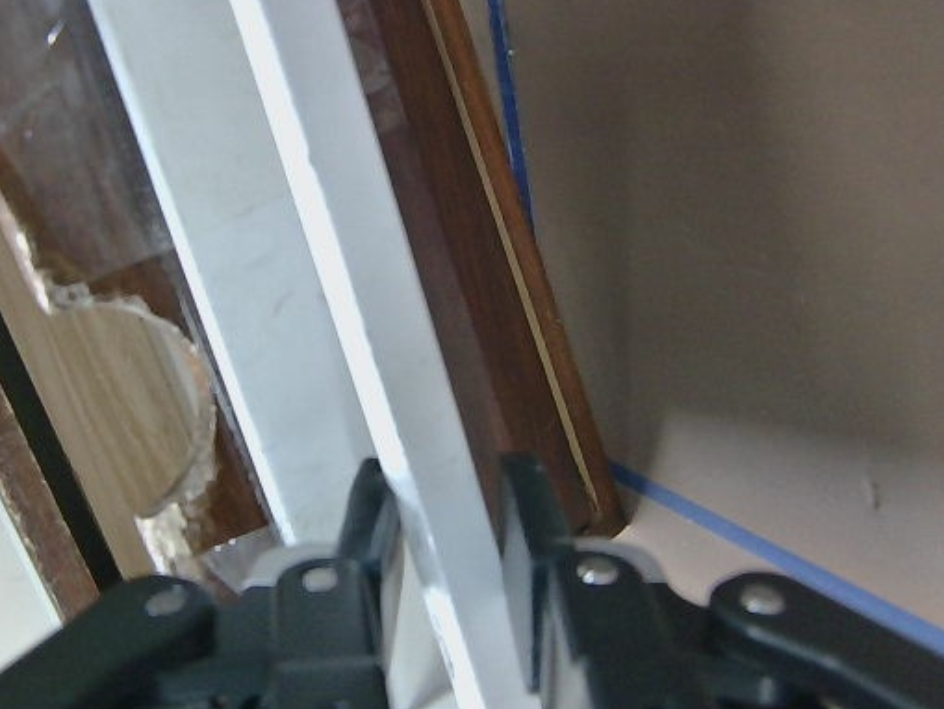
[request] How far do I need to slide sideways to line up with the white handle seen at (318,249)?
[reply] left 0.8 in
